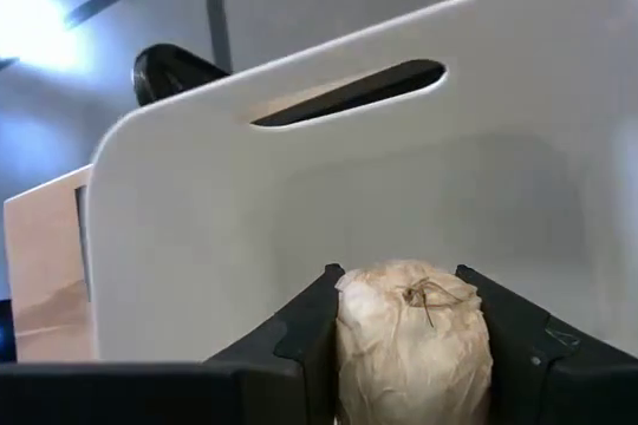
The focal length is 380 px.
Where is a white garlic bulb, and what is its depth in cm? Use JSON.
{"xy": [414, 355], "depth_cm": 7.1}
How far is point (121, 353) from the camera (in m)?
0.15
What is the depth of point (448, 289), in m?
0.08
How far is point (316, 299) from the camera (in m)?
0.08
